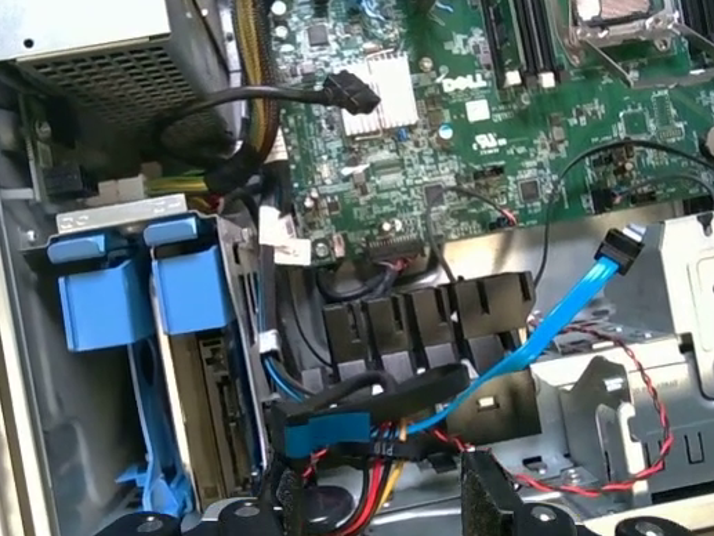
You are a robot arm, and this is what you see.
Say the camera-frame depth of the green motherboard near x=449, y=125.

13.0 inches

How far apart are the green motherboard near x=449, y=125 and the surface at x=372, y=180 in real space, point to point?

2.3 inches

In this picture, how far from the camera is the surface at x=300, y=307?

13.3 inches

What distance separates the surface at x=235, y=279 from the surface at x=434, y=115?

7.2 inches

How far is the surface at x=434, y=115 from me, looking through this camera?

12.9 inches

